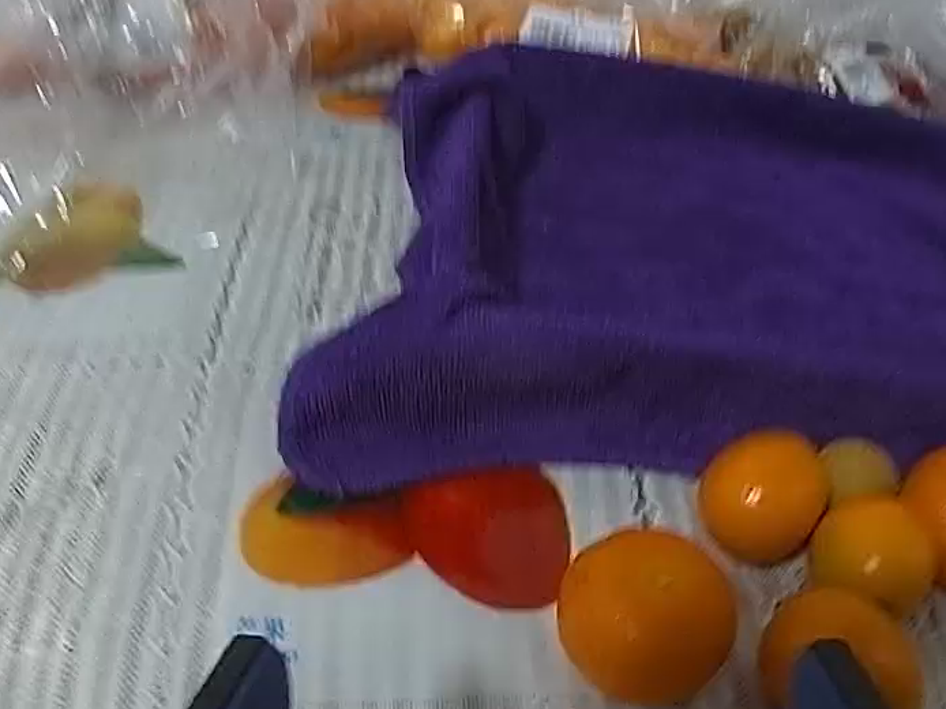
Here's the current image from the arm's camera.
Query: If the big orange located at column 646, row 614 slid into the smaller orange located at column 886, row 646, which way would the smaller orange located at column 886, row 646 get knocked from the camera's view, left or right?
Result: Right
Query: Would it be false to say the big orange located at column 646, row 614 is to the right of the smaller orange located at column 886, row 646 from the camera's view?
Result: Yes
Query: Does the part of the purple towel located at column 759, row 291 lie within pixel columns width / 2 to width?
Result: Yes
